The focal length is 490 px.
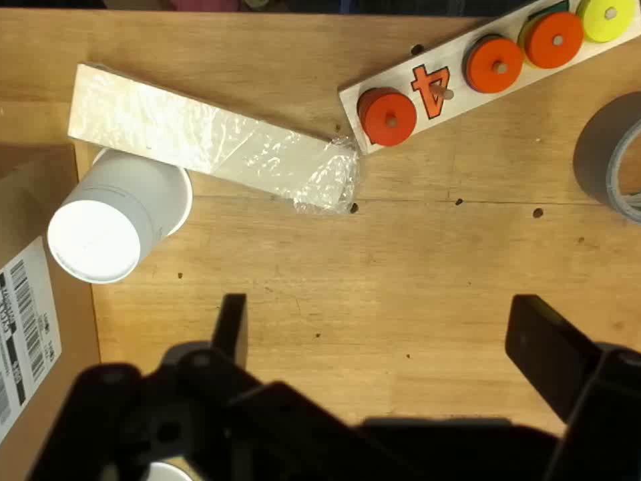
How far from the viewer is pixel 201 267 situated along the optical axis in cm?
44.5

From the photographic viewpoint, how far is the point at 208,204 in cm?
42.1

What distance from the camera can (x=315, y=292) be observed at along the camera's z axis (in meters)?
0.460

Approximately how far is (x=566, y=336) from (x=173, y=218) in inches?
12.40

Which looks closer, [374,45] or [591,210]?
[374,45]

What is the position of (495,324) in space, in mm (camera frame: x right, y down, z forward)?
(167, 80, 480)

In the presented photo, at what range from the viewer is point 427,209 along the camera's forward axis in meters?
0.430

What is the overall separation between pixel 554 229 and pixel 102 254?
37.0 cm

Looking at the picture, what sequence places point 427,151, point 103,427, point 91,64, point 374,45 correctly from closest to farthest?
point 103,427 < point 91,64 < point 374,45 < point 427,151

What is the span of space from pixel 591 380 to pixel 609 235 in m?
0.394

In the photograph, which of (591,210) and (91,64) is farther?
(591,210)

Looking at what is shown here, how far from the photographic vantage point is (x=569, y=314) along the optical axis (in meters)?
0.480

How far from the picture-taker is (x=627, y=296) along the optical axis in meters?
0.474

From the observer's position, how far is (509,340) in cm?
16.7

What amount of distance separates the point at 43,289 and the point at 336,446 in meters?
0.335

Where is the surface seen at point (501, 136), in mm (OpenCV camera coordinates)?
(145, -84, 407)

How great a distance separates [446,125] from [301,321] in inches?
8.67

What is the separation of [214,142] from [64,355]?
21.1 centimetres

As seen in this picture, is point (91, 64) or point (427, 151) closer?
point (91, 64)

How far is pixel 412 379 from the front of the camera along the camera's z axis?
1.656 feet

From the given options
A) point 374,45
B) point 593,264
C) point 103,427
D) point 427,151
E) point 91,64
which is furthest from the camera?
point 593,264

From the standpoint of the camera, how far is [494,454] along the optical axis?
90mm

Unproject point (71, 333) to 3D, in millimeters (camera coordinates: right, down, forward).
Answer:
(-211, 79, 401)
